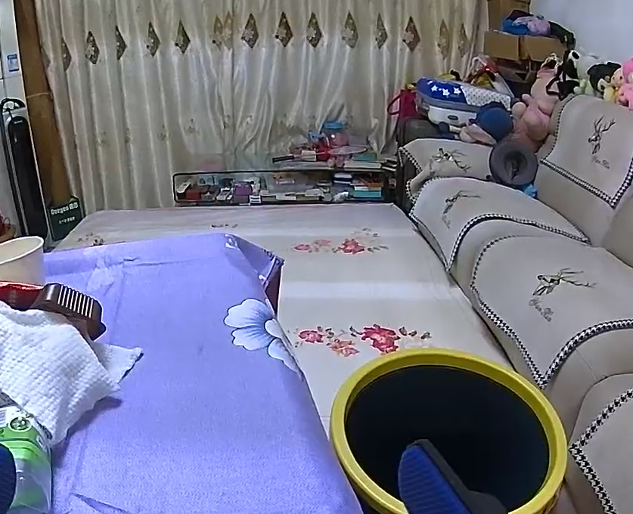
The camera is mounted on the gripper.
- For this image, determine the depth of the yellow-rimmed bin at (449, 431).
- approximately 19.7 in
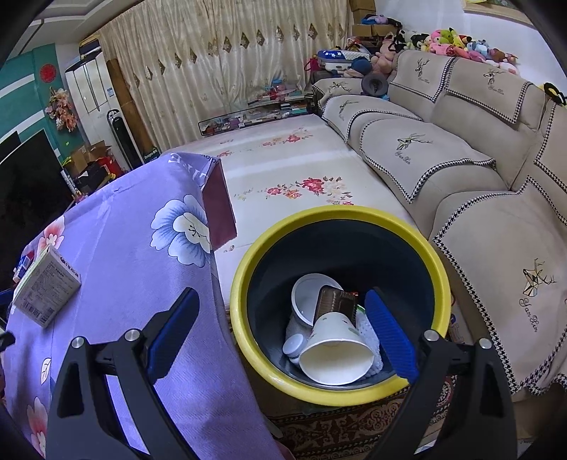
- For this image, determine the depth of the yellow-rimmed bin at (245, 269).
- approximately 9.1 in
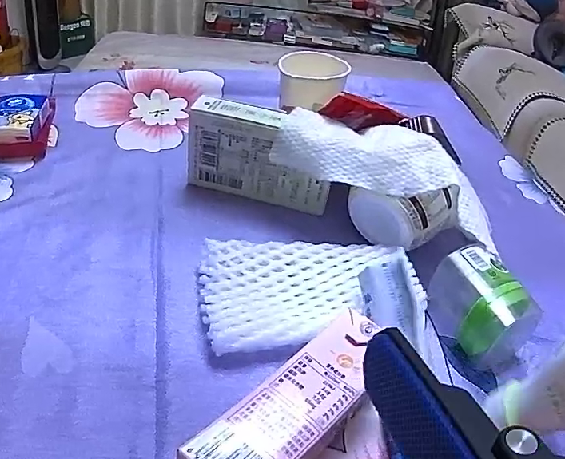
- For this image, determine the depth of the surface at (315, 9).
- approximately 102.6 in
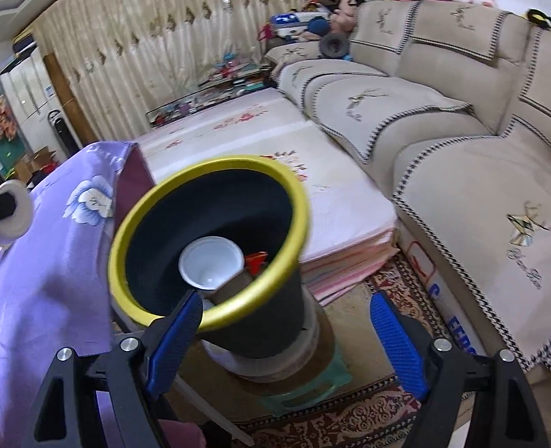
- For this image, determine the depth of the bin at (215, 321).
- approximately 6.7 in
